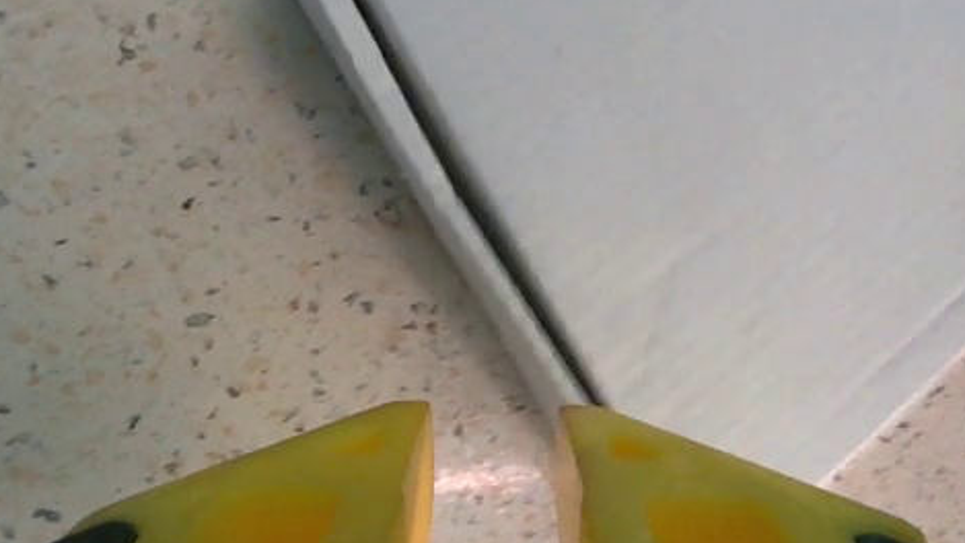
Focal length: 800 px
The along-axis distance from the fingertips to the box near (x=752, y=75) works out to 6 centimetres.
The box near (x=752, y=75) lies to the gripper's right.
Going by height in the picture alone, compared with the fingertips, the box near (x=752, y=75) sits higher.
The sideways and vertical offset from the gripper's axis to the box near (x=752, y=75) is 4 centimetres right and 2 centimetres up.
